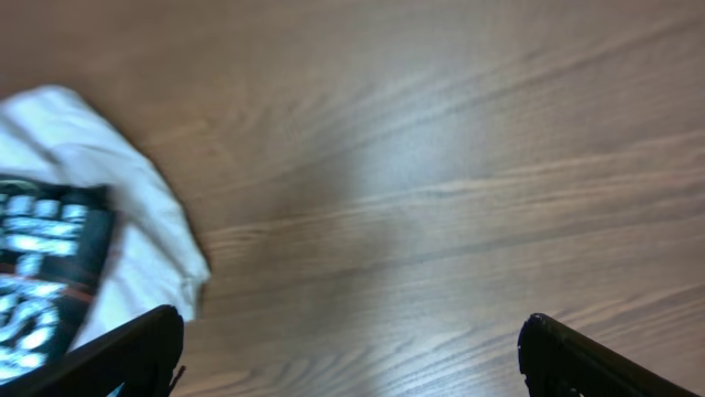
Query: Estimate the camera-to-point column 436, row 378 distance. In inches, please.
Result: 15.7 inches.
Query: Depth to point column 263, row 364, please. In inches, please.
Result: 15.8 inches.
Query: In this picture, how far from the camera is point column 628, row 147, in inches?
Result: 15.2 inches.
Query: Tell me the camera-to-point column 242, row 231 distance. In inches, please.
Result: 15.6 inches.
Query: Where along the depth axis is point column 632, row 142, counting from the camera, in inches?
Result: 15.2 inches.
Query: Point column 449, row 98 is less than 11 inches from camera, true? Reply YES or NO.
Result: NO.
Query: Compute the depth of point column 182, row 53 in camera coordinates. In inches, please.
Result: 15.4 inches.
